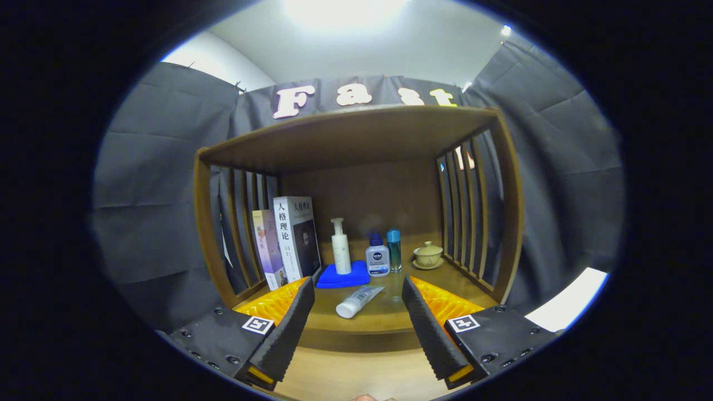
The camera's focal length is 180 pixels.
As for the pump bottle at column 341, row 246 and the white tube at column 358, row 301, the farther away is the pump bottle.
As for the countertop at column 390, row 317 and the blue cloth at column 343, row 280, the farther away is the blue cloth.
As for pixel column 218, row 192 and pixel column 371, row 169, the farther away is pixel column 218, row 192.
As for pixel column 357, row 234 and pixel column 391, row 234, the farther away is pixel column 357, row 234.
